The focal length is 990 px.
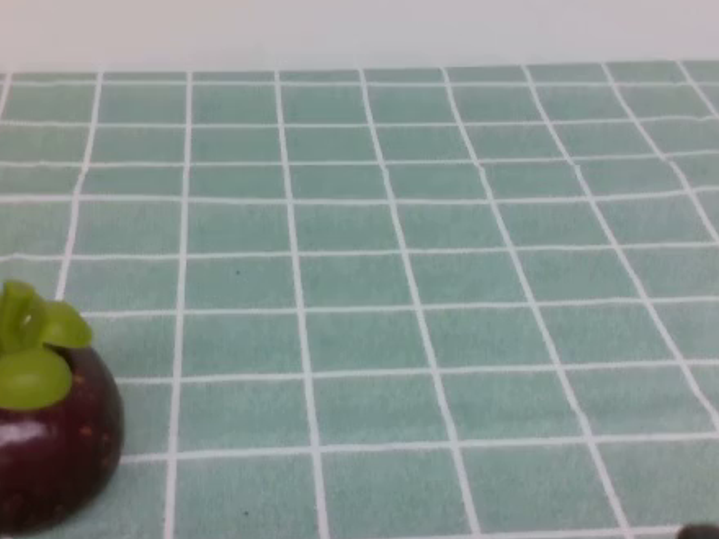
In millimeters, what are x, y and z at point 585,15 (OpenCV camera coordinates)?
(129, -145, 583)

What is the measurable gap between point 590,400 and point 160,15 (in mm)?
320

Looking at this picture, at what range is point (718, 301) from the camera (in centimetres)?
43.5

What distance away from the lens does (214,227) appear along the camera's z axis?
1.490 ft

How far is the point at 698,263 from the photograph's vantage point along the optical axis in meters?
0.46

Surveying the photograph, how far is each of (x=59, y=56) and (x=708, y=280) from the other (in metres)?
0.36

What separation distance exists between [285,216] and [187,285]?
0.07 metres

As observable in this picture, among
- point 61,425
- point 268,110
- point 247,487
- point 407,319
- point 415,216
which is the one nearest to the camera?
point 61,425

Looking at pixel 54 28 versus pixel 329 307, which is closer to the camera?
pixel 329 307

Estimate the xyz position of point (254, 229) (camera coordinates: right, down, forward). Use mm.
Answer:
(-48, -18, 455)

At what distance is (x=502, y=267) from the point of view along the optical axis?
1.456 feet

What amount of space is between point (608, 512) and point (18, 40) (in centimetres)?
39.9

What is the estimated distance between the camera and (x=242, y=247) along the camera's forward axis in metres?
0.44

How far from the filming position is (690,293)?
43.8 centimetres

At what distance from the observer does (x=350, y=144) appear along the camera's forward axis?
521mm

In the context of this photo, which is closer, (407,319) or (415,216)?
(407,319)

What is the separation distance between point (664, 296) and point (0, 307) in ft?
0.91

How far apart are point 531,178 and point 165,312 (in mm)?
205

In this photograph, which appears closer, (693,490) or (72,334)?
(72,334)

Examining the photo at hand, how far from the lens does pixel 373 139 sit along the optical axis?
0.53 m

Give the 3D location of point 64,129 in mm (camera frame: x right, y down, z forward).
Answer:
(-151, -71, 513)

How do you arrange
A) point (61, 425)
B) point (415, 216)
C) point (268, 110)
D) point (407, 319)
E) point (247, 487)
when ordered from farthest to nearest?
point (268, 110)
point (415, 216)
point (407, 319)
point (247, 487)
point (61, 425)

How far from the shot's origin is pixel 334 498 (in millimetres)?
331
